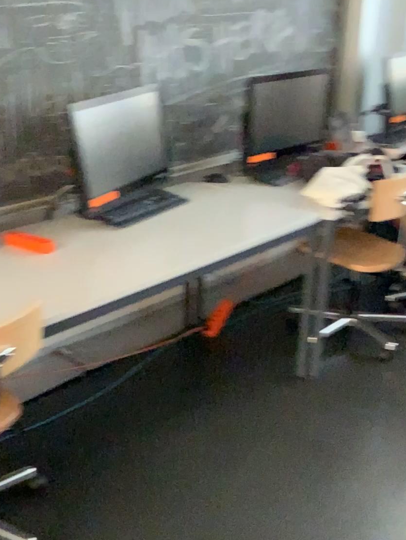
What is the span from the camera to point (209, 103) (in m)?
3.52

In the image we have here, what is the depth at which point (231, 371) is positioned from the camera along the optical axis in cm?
332

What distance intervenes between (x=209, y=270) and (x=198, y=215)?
0.44 metres

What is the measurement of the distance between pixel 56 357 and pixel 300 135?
1495 millimetres

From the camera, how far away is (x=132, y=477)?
260 cm

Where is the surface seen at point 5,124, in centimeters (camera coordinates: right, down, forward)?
(-70, -51, 273)

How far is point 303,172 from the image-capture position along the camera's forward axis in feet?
11.2

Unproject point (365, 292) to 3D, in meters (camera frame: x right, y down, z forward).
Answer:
(0.76, 0.10, 3.62)

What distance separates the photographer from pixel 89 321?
2.19m

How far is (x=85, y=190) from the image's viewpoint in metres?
2.77

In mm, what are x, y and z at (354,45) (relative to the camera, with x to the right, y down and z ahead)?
(804, -1193, 4150)

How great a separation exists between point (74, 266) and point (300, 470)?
1.05m

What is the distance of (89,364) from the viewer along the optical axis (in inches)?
132

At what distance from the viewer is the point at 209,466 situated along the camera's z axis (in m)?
2.67

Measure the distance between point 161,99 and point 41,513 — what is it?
1.75m

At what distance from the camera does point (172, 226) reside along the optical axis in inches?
112
